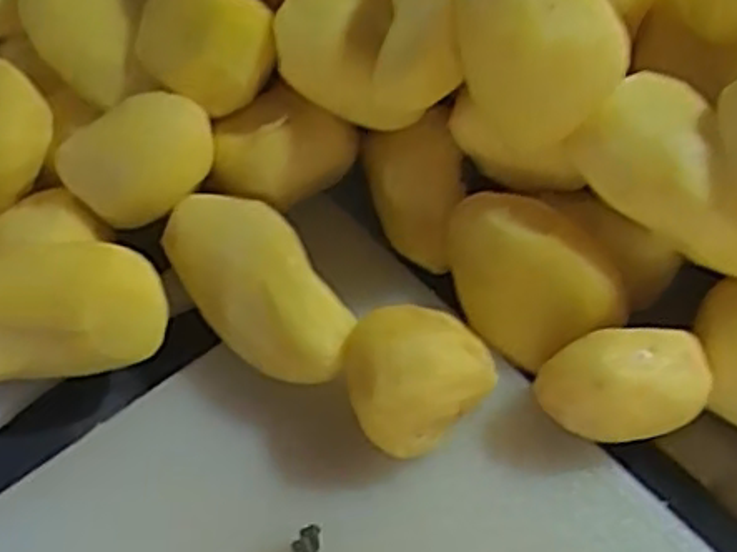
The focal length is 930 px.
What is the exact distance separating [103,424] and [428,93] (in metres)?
0.190

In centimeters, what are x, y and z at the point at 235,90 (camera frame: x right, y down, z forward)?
(-6.0, -8.3, 42.2)

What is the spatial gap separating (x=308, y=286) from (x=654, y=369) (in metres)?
0.137

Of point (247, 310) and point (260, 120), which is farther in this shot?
point (260, 120)

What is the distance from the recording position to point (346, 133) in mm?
417

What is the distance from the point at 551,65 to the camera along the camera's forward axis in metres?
0.347

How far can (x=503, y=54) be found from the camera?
14.04 inches

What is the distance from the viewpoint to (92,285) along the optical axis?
362 mm

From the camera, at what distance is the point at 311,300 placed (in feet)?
1.198

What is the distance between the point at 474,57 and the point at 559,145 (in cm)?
4.9

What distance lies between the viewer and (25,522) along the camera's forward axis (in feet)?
1.183

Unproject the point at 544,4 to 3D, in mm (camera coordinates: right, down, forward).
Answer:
(66, -102, 347)

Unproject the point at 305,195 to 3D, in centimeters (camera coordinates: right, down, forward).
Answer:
(-2.9, -3.8, 43.6)

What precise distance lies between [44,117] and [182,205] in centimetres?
6.9

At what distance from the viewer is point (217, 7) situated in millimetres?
397

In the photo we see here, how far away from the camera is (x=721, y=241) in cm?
36.7

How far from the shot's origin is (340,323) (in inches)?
14.37

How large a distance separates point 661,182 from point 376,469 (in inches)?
6.25

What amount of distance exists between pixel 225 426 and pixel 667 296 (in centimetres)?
20.4

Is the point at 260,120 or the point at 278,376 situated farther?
the point at 260,120

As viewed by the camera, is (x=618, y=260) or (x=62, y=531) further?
(x=618, y=260)
